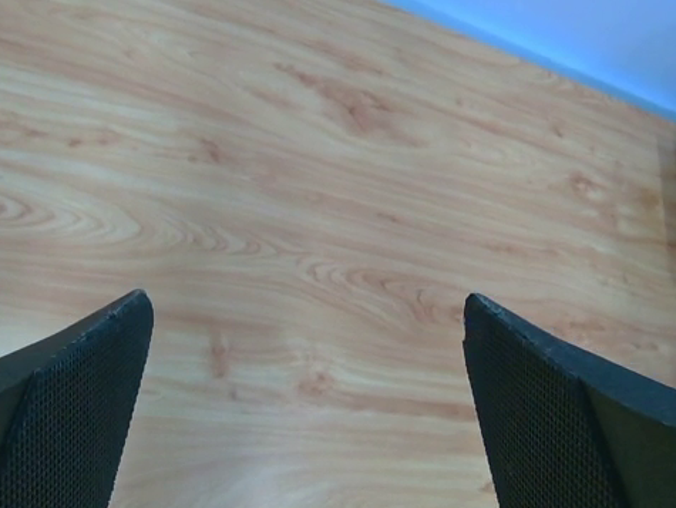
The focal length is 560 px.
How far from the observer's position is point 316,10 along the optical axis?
1.900ft

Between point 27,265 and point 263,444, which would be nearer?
point 27,265

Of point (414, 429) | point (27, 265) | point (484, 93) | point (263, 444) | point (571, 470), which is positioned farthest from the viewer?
point (484, 93)

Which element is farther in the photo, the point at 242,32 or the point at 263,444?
the point at 242,32

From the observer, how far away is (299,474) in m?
0.453

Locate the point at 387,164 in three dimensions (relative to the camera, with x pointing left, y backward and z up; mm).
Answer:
(-50, -570, 92)

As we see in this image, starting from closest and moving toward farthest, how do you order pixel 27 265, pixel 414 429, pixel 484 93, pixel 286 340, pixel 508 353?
pixel 508 353 < pixel 27 265 < pixel 286 340 < pixel 414 429 < pixel 484 93

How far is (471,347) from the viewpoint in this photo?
0.143 m

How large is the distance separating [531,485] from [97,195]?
412mm

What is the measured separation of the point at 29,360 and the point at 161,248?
0.368m

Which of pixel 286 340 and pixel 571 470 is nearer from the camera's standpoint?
pixel 571 470

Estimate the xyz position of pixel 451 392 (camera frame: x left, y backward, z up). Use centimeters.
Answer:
(-10.7, -53.6, -13.0)

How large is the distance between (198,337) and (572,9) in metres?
0.568

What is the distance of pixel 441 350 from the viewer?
0.542m

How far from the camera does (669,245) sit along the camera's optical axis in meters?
0.733

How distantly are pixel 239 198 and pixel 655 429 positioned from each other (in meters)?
0.444

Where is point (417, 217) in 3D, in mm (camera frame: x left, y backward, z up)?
(-80, -570, 38)

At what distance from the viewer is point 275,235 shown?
49.6 centimetres

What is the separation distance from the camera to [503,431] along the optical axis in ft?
0.396

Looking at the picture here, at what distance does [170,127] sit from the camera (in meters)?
0.477

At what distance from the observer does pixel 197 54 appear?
505mm

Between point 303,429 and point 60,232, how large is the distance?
250mm

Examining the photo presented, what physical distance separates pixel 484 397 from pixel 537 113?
628mm
